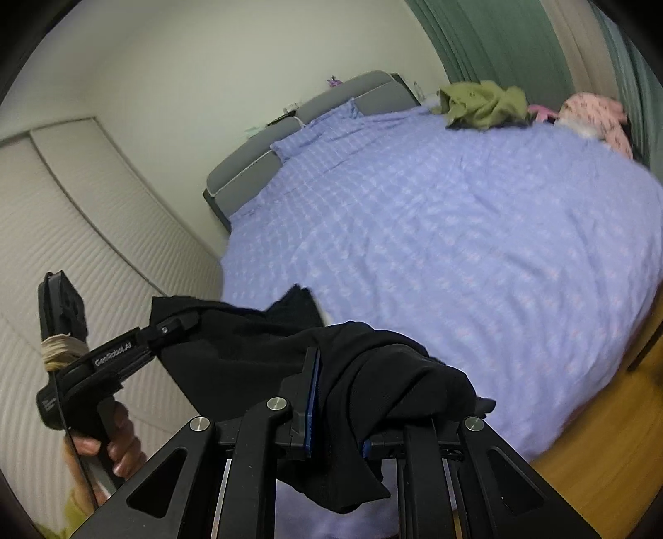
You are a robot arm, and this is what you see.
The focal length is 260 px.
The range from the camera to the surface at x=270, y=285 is 0.878 metres.
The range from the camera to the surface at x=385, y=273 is 0.637 metres.
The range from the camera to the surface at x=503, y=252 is 0.487 metres.
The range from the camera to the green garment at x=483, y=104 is 0.830 metres.
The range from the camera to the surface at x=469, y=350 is 0.420 metres.
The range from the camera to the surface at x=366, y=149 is 1.317 metres.
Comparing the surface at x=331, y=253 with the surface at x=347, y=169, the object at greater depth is the surface at x=347, y=169.
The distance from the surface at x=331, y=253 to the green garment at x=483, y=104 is 1.048 metres.
